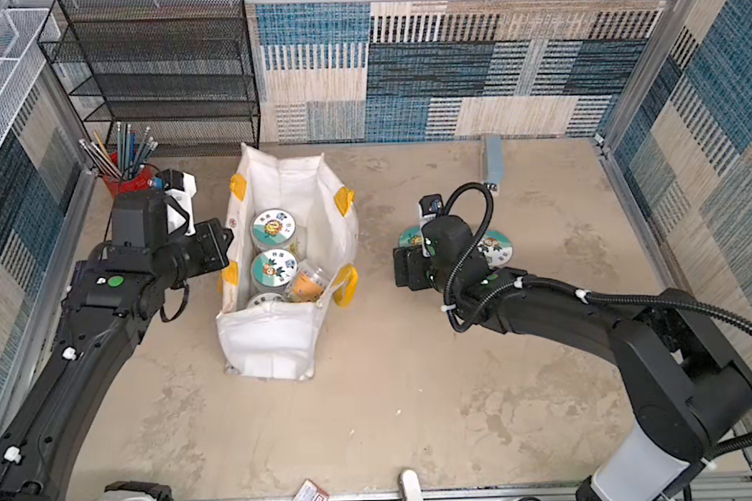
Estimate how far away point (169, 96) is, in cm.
115.4
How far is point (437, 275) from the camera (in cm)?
79.8
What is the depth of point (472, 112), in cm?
121.6
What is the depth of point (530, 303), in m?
0.625
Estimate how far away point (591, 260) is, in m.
1.040
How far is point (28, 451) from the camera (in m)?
0.427
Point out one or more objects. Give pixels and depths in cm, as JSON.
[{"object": "pens in cup", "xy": [131, 156], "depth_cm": 106.6}, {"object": "black mesh shelf rack", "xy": [121, 58], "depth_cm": 109.0}, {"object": "white clip on rail", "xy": [413, 494], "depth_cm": 76.0}]
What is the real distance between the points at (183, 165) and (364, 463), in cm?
71.7
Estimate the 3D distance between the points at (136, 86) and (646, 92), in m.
1.055
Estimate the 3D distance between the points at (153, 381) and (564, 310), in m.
0.661
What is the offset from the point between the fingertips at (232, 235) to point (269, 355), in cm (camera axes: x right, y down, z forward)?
4.8, 20.1, 7.4
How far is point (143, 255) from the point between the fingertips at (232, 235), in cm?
22.0
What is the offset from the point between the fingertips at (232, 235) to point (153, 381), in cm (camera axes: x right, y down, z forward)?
-14.7, 24.9, 9.0
